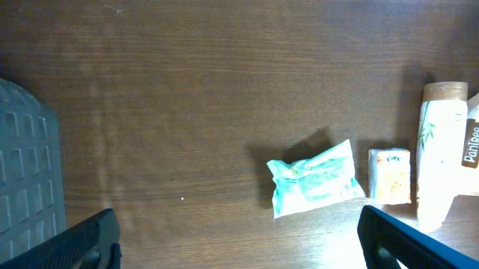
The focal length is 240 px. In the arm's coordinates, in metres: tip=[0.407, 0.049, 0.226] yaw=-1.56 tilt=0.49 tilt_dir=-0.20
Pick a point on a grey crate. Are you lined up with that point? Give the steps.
Grey crate: at (32, 205)
Where the gripper would land: (219, 163)
Error right in the picture: about -0.181 m
Error up in the picture: about -0.033 m
Picture right, in the arm's axes = (cos(yaw), sin(yaw)) = (cos(-1.56), sin(-1.56)) = (0.011, -1.000)
Picture up, in the arm's axes = (-sin(yaw), cos(yaw)) = (1.000, 0.011)
Move = error right * picture right + error up * picture up = -0.181 * (0.011, -1.000) + (-0.033) * (1.000, 0.011) = (-0.035, 0.181) m
New position = tip + move = (0.407, 0.049) + (-0.035, 0.181) = (0.372, 0.230) m
Length of the move = sqrt((-0.035)^2 + 0.181^2) = 0.184 m
Lined up (within 0.02 m)? 0.184 >= 0.02, so no
